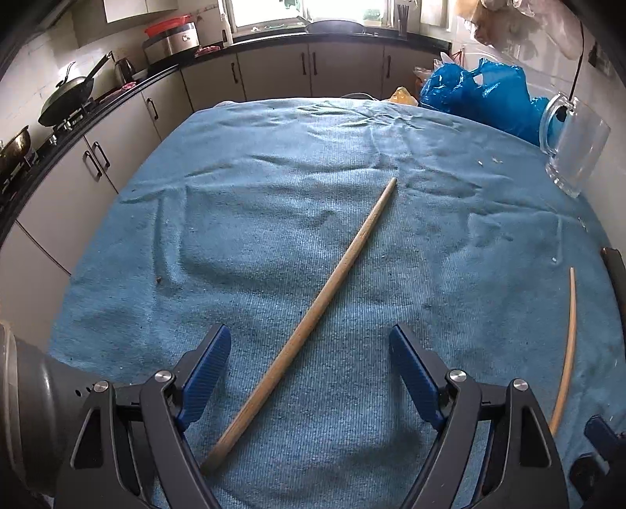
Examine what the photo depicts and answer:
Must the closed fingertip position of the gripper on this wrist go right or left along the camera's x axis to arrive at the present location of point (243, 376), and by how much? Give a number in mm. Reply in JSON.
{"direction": "left", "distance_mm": 34}

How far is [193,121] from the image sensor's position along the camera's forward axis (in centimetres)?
29.5

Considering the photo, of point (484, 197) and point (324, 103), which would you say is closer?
point (484, 197)

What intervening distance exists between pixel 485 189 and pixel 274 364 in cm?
23.6

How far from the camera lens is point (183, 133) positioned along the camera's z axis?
0.273 metres

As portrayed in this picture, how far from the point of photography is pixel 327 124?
24.9 cm

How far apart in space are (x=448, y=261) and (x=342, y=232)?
2.98 inches

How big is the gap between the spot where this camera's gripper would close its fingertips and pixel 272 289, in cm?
2.9

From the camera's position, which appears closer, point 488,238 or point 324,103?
point 488,238

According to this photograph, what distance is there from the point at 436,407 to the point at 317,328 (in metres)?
0.074

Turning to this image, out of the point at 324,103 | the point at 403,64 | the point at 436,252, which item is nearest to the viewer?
the point at 436,252

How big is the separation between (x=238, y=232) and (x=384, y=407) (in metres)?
0.141

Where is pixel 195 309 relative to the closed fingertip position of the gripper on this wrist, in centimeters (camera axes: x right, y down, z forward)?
(-6.9, -0.6, 0.1)

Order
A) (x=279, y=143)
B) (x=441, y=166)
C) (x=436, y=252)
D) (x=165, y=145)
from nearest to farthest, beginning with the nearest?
(x=436, y=252) < (x=441, y=166) < (x=279, y=143) < (x=165, y=145)

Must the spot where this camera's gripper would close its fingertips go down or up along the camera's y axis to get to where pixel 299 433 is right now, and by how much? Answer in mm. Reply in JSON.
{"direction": "down", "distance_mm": 48}

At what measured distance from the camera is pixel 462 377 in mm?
69

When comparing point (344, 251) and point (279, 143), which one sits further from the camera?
point (279, 143)

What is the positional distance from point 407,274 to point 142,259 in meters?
0.191

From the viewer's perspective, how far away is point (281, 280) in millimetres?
141

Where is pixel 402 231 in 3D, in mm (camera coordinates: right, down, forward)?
(63, -21, 157)

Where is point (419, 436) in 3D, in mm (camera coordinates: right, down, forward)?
(54, 87, 88)

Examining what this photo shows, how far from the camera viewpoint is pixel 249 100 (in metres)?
1.090

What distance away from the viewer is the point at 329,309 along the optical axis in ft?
0.426

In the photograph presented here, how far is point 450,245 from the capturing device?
149 millimetres

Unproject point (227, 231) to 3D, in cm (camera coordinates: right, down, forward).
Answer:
(-6.0, -2.2, 16.4)

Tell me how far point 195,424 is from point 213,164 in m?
0.223

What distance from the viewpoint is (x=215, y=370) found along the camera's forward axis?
3.71 inches
